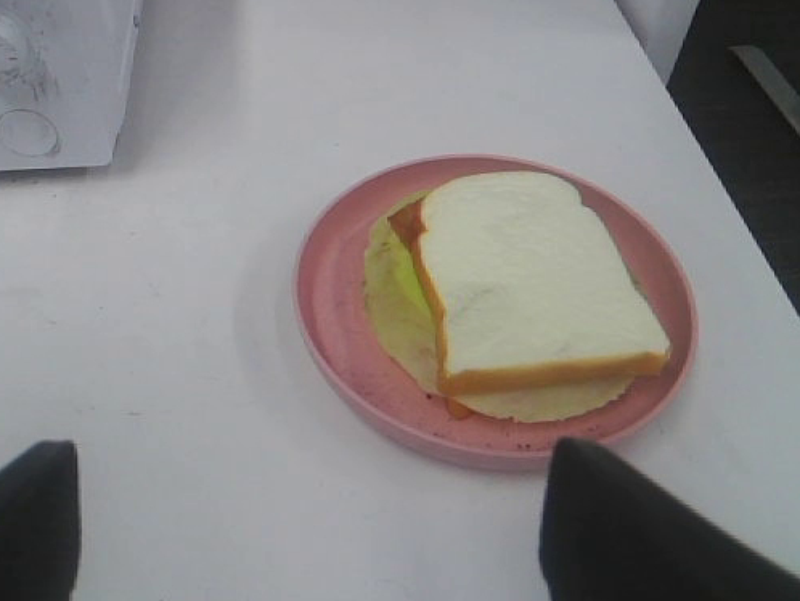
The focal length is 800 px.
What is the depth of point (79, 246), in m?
0.497
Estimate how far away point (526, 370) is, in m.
0.379
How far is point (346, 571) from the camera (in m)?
0.365
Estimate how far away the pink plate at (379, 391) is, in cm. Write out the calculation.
Physical size ≈ 20.7 cm
Opposite edges: (297, 312), (694, 312)
Size in pixels = 694 − 297 = 397 px
Distance = focal length × physical size / size in pixels = 800 × 20.7 / 397 = 41.7 cm
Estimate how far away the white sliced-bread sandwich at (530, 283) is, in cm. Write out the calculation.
Physical size ≈ 10.4 cm
Opposite edges: (433, 312), (621, 257)
Size in pixels = √((621 − 433)² + (312 − 257)²) = 196 px
Distance = focal length × physical size / size in pixels = 800 × 10.4 / 196 = 42.4 cm
